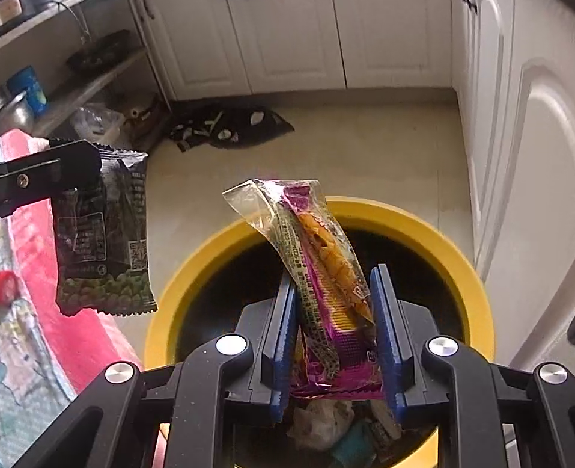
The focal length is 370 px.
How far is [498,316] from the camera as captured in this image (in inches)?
17.69

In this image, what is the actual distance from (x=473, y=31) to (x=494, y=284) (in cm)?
57.1

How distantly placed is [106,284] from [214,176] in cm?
121.4

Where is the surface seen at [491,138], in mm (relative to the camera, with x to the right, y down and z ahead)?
(354, -161, 555)

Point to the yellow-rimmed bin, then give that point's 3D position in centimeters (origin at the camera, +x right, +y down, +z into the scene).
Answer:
(464, 270), at (13.5, 3.1, 26.2)

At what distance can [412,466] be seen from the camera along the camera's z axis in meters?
0.18

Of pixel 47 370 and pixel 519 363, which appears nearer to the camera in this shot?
pixel 47 370

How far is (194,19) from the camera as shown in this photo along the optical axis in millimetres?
1275

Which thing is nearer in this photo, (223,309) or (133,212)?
(133,212)

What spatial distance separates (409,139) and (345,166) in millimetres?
254

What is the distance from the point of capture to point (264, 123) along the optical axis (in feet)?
4.79

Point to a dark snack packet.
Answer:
[106,237]

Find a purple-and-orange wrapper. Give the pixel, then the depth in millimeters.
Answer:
(325, 270), 117 millimeters

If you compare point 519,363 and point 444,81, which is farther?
point 444,81

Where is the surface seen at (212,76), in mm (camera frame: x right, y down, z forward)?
(-339, -669, 1479)

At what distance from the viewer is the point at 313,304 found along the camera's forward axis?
109 millimetres

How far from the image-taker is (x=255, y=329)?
0.09 metres

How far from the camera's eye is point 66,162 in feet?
0.43

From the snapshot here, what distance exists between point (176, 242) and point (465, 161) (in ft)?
3.13

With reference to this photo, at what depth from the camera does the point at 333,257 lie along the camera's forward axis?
0.12 metres
